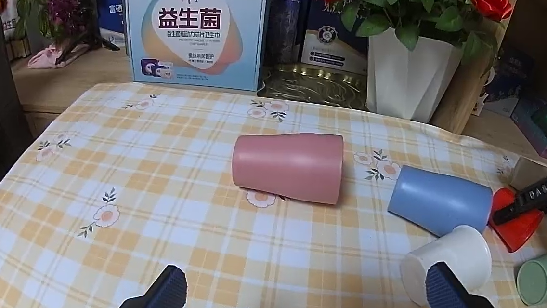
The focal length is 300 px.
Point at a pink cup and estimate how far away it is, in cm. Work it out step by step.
Pixel: (291, 166)
Endpoints: (232, 162), (342, 170)
Apparent size = sqrt((342 - 232)^2 + (170 - 162)^2) = 110 px
Actual size: about 10.4 cm
Distance = focal length * actual size / apparent size = 300 * 10.4 / 110 = 28.4 cm
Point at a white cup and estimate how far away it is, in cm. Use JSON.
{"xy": [462, 248], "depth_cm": 22.4}
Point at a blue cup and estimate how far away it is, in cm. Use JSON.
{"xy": [438, 202], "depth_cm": 27.2}
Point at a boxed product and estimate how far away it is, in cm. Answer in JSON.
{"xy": [195, 20], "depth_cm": 43.8}
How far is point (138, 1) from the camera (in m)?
0.404
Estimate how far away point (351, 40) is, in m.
0.627
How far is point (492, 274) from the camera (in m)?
0.274
